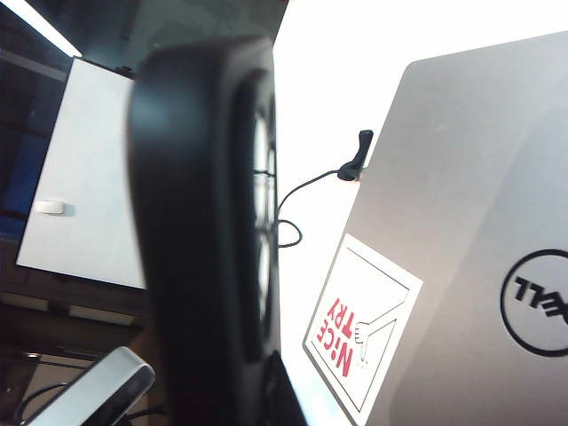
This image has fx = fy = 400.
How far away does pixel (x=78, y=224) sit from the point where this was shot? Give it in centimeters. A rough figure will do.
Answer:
It's 234 cm away.
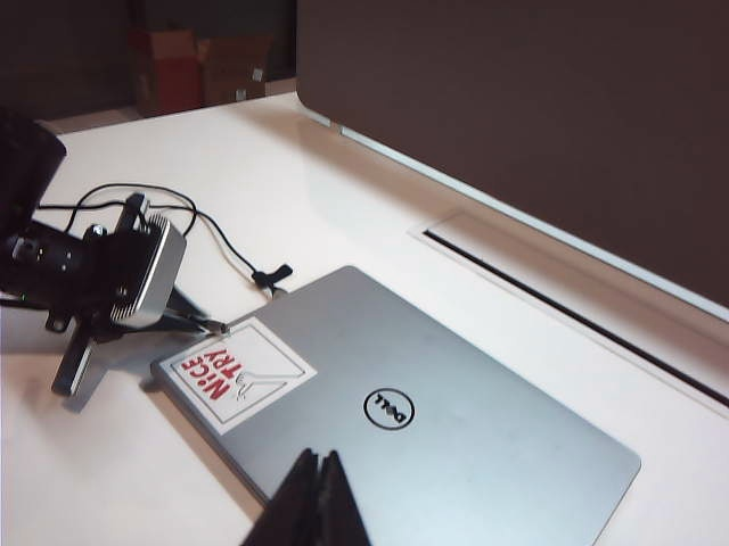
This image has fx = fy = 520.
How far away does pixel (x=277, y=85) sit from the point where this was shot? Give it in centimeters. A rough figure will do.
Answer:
It's 304 cm away.
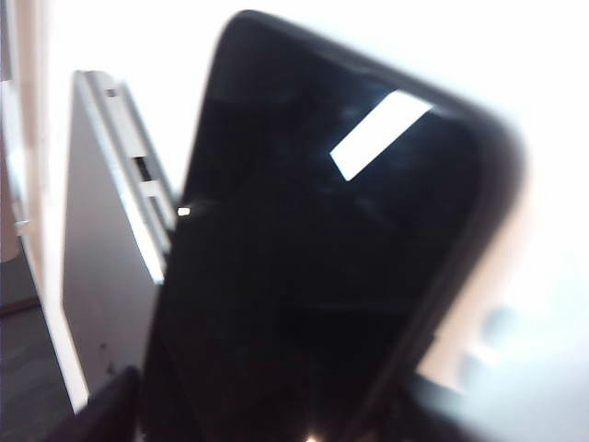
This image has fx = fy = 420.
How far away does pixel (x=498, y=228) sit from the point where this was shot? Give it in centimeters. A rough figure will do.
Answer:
It's 7 cm away.
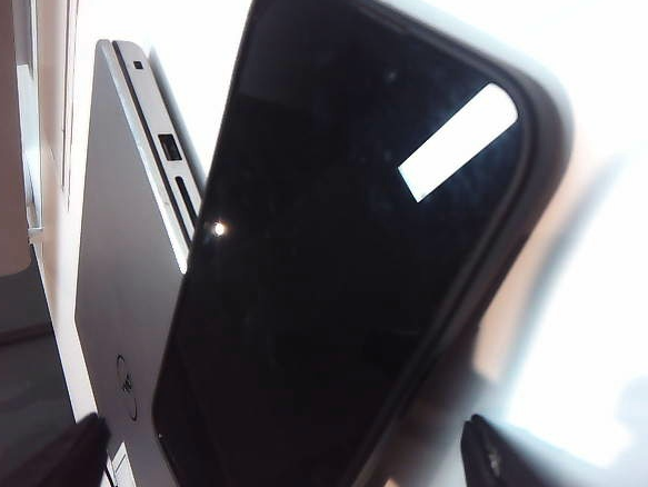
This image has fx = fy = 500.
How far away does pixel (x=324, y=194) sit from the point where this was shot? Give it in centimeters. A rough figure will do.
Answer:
It's 10 cm away.
